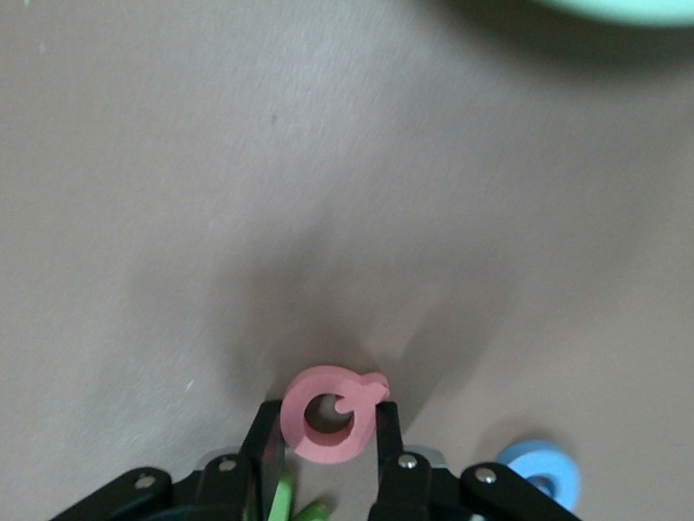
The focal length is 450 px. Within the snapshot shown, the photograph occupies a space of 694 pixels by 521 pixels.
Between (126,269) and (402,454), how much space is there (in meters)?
0.105

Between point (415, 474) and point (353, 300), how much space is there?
0.061m

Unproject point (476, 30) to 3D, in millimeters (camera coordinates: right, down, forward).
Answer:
(41, -73, 141)

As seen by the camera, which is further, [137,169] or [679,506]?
[679,506]

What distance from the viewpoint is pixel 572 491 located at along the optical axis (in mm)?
160

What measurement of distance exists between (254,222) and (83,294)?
62 millimetres

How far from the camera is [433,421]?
0.162 metres

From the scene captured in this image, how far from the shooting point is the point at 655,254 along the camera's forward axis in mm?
156

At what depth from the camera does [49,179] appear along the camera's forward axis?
14.4 cm

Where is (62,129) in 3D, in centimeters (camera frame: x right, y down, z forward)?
(-9.0, -4.1, 14.2)

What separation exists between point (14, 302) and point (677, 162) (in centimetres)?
23.0

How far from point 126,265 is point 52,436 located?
0.220 ft

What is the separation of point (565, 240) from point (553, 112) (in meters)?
0.044

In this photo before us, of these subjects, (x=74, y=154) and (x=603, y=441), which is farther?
(x=603, y=441)

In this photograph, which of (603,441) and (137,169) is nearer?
(137,169)

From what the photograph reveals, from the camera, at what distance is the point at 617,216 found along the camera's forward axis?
154mm

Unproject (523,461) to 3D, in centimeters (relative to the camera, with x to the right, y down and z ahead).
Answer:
(6.3, 7.2, 15.7)

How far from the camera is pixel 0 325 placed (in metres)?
0.150

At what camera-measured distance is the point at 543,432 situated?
0.165m

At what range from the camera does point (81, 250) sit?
148 millimetres

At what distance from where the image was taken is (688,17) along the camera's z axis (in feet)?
0.385
